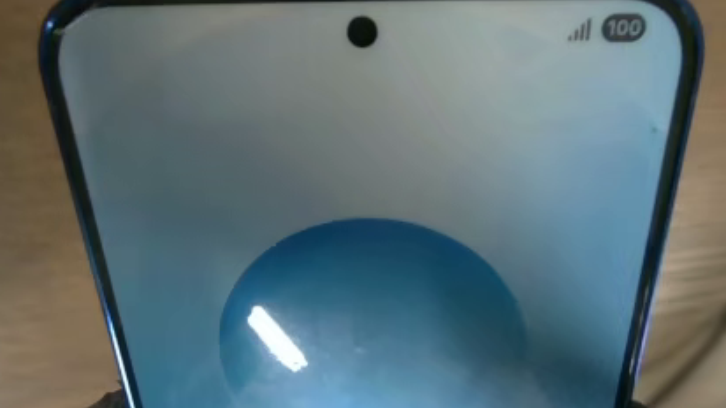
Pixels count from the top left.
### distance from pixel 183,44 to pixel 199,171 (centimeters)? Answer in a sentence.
A string stretched from pixel 183,44 to pixel 199,171 would measure 1.5 centimeters.

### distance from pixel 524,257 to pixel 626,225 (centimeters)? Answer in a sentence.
A string stretched from pixel 524,257 to pixel 626,225 would measure 1.3 centimeters.

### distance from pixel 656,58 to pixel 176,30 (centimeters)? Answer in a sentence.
A string stretched from pixel 656,58 to pixel 176,30 would measure 5.3 centimeters.

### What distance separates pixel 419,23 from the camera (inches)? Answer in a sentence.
In camera coordinates, pixel 419,23 has a depth of 2.5 inches.

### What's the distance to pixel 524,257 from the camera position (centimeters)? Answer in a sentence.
Looking through the camera, pixel 524,257 is about 7.3 centimeters away.

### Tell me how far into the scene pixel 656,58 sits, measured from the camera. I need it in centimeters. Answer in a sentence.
The z-distance from the camera to pixel 656,58 is 6.2 centimeters.

